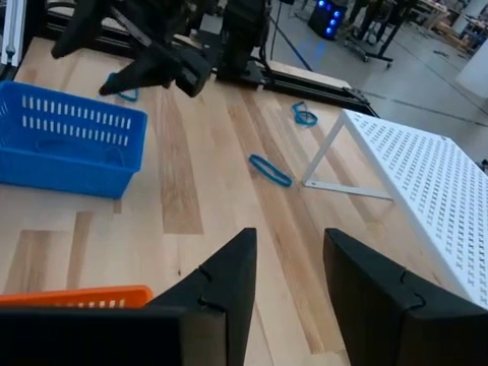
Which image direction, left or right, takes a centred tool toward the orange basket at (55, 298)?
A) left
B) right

A)

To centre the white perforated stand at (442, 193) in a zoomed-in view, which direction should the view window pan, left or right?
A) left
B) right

B)

